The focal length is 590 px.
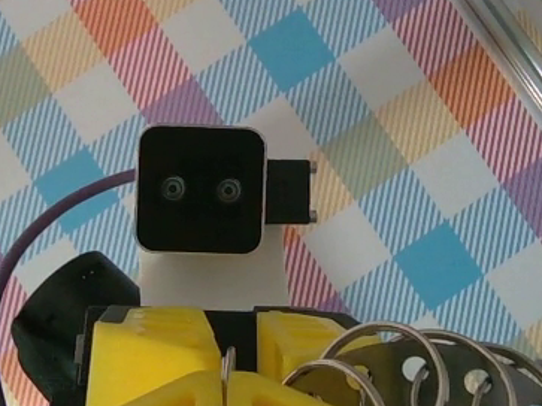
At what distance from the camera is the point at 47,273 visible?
2.518 feet

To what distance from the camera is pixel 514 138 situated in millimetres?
815

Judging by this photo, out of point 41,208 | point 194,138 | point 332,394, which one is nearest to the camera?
point 332,394

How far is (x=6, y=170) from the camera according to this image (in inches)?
30.23

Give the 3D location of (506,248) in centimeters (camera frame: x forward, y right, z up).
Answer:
(80.9, 31.0, -6.0)

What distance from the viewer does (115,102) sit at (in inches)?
30.77

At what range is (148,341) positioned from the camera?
0.377 feet

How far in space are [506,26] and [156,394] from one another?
823mm

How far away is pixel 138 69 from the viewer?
78.5 centimetres

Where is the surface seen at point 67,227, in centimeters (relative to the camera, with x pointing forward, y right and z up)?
(77.3, -27.5, -3.3)

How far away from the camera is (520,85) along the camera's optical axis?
0.814 meters

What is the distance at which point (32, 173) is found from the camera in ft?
2.527

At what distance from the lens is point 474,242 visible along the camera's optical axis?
80.6 cm

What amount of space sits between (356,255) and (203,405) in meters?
0.726

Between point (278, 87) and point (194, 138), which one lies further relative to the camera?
point (278, 87)

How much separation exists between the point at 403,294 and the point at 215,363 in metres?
0.723

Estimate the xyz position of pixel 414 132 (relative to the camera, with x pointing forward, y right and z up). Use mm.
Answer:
(807, 190, 96)

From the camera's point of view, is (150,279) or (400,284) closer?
(150,279)

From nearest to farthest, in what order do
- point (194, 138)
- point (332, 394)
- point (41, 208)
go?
1. point (332, 394)
2. point (194, 138)
3. point (41, 208)

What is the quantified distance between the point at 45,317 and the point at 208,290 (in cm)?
8.7

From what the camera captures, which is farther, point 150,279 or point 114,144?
point 114,144

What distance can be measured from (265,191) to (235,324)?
0.045 m

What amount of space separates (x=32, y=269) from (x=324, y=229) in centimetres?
39.7
